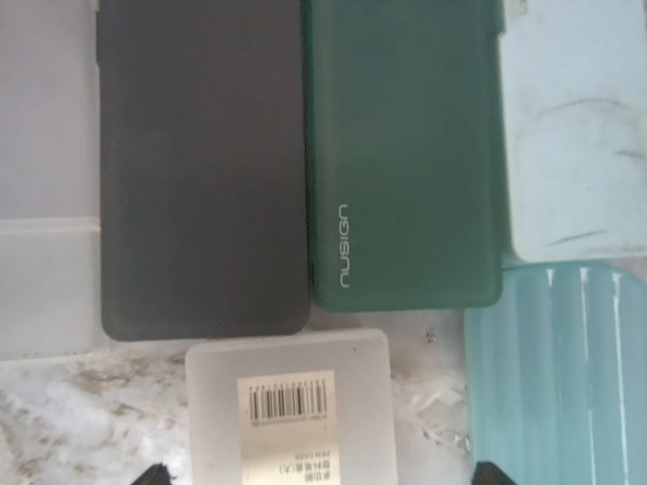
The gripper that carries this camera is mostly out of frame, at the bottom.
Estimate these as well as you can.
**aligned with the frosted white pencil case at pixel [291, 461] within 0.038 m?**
Yes.

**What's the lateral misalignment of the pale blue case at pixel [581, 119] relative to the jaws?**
Right by 0.096 m.

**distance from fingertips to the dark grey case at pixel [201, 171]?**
About 0.098 m.

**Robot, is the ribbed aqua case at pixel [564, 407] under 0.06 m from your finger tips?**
No.

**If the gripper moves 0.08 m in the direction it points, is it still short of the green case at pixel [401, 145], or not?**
No.

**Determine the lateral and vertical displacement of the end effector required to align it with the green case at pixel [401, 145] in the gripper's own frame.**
Right by 0.026 m and up by 0.077 m.

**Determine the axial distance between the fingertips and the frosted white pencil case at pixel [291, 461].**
About 0.017 m.

